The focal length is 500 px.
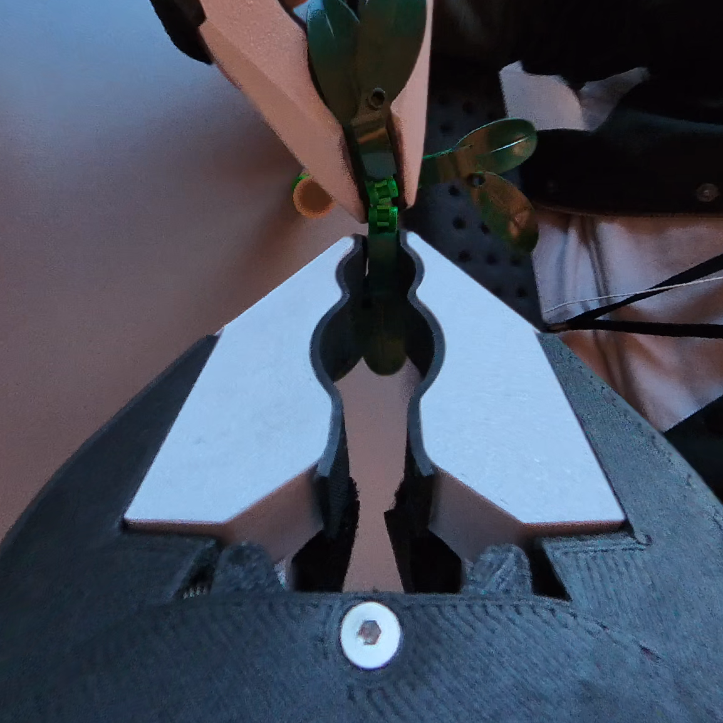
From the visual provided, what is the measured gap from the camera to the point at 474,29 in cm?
28.2

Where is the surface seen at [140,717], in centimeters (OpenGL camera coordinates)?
(-1.9, -3.1, -5.2)

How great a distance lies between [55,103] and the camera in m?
0.215

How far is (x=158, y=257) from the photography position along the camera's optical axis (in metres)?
0.233

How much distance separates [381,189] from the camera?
129mm

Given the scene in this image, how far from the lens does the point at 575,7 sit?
0.302 metres

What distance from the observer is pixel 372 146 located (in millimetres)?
124

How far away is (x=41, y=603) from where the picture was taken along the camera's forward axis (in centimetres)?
6.4

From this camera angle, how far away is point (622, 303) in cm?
35.5

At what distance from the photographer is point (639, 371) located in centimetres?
36.2
